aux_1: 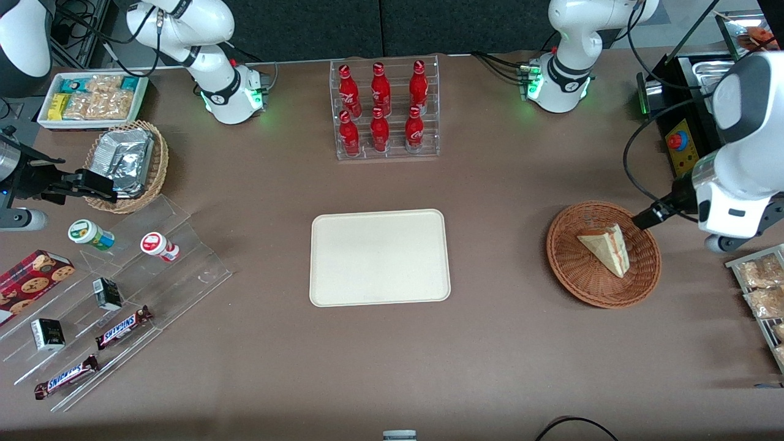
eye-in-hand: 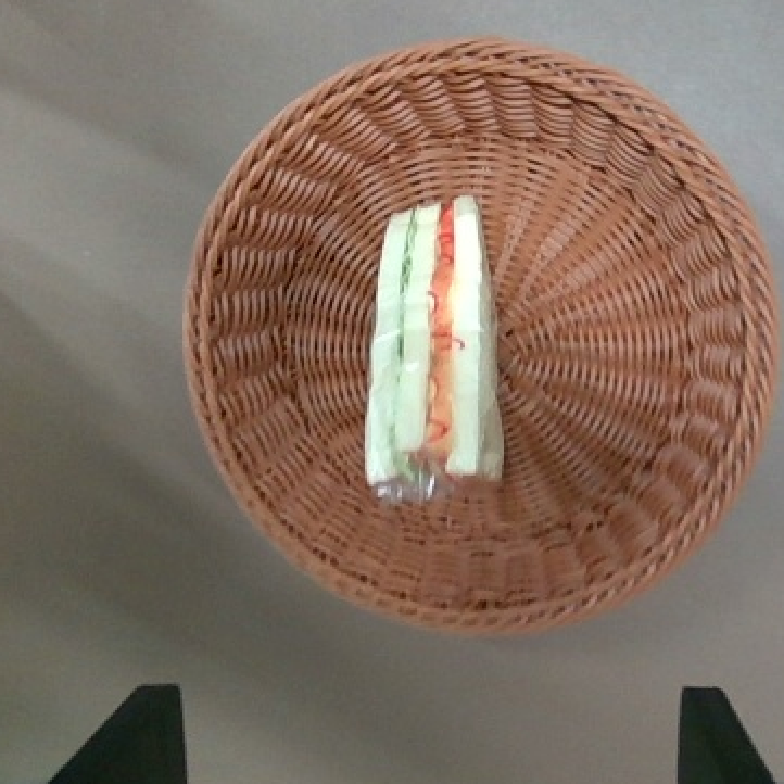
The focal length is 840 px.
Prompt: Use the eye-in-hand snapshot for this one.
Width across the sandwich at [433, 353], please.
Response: approx. 5.6 cm

